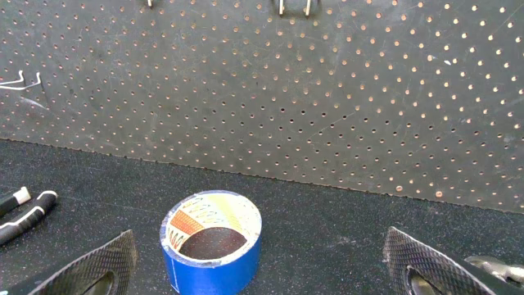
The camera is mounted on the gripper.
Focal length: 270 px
(1) If a right-to-left scan line sweeps across the photo, does it pass the gripper after or before the tape roll?
Solution: before
(2) If I poke the pegboard at [359, 97] on its left side, will it slide toward the centre of the photo?
Solution: no
